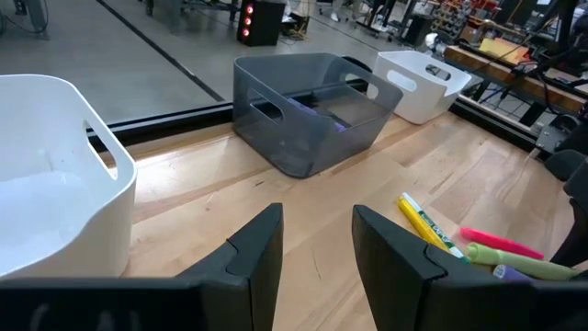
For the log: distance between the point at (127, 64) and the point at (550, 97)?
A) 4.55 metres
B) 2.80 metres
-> B) 2.80 metres
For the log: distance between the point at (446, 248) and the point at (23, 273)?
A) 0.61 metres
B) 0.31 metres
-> B) 0.31 metres
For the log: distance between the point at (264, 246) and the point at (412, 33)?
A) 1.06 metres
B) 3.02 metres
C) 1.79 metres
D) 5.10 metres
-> D) 5.10 metres
